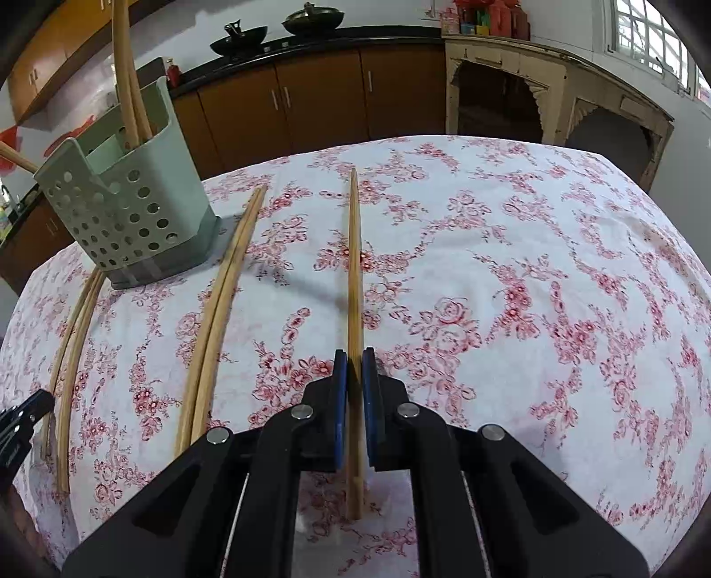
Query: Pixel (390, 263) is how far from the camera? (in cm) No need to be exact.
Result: 17 cm
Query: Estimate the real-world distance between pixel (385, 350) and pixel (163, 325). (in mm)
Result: 151 mm
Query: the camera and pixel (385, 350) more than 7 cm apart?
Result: Yes
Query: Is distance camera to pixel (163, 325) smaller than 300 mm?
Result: Yes
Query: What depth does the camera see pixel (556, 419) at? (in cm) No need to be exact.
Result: 10 cm
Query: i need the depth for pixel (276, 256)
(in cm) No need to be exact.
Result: 18 cm
